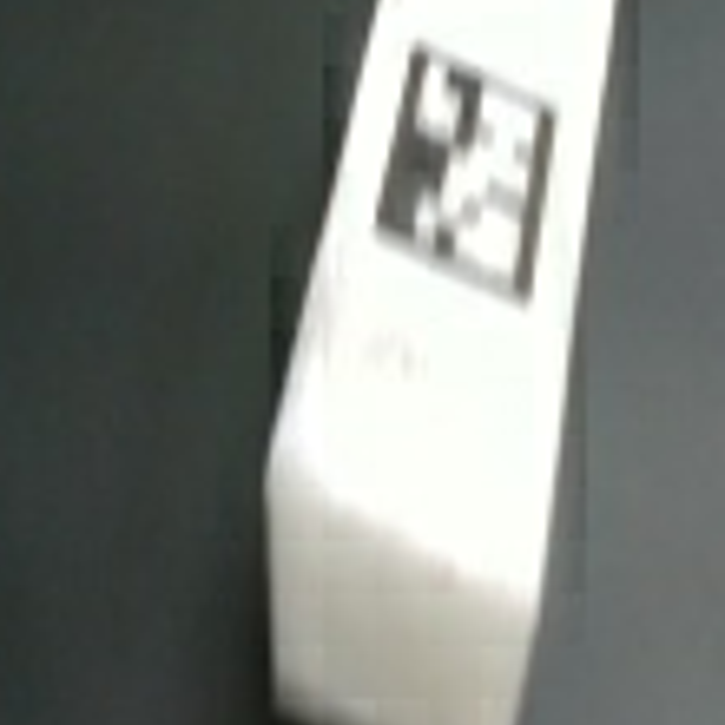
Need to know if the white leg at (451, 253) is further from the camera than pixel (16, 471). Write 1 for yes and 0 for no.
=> 0
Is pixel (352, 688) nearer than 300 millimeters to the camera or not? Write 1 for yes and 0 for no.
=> 1
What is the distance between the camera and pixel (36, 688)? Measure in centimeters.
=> Somewhere near 13.8 centimeters.
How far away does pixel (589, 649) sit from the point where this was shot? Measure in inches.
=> It's about 5.6 inches away.
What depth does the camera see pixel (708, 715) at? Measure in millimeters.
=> Close to 139 millimeters.
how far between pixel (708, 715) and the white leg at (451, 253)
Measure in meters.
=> 0.052 meters or so.
